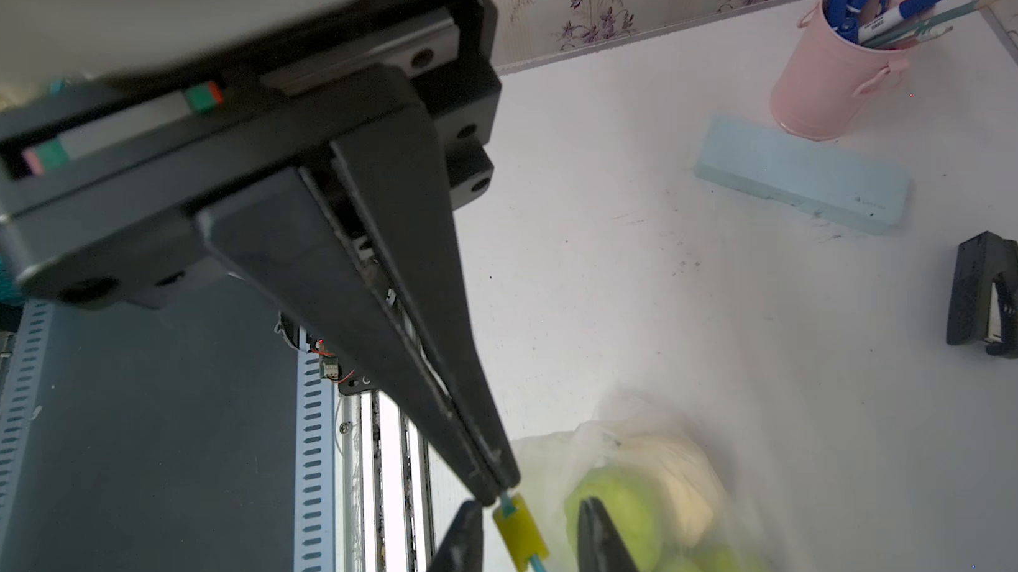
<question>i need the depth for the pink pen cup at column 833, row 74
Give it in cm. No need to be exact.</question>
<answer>The pink pen cup at column 833, row 74 sits about 40 cm away.</answer>
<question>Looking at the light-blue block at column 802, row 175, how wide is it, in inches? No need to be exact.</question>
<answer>3 in, roughly.</answer>
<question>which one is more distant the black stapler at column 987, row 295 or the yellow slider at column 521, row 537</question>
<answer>The farther one is the black stapler.</answer>
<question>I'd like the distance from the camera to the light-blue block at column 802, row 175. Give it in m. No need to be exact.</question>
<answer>0.44 m or so.</answer>
